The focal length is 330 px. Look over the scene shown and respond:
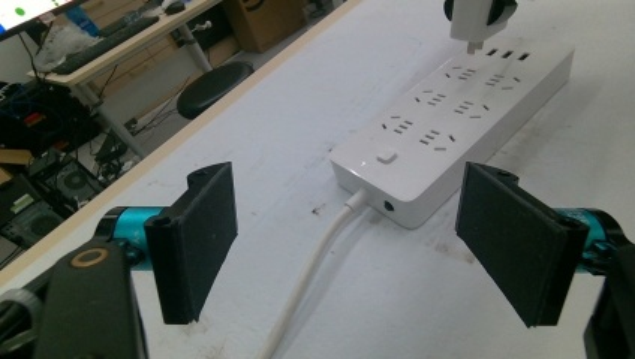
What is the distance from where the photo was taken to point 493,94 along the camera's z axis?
0.25 meters

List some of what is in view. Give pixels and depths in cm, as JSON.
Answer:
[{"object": "strip", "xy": [450, 127], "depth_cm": 24.3}, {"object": "charger", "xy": [478, 18], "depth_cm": 23.3}]

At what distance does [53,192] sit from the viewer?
132.7cm

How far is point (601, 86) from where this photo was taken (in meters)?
0.27

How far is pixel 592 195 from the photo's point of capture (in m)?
0.20

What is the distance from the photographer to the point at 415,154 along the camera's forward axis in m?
0.23

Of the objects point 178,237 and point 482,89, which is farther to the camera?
point 482,89

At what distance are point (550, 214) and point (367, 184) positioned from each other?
161mm

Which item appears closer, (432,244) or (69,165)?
(432,244)

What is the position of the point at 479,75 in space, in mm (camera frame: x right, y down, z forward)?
(139, -90, 278)

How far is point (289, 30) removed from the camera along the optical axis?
8.427 feet

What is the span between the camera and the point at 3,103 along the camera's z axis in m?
1.90

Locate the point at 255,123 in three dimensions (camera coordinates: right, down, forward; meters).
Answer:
(-0.077, -0.069, 0.400)

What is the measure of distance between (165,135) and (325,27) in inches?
65.70

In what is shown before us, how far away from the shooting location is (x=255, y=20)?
2343mm

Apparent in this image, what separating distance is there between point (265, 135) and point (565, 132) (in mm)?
278

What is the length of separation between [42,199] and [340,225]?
1.40 metres

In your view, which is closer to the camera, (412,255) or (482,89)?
(412,255)
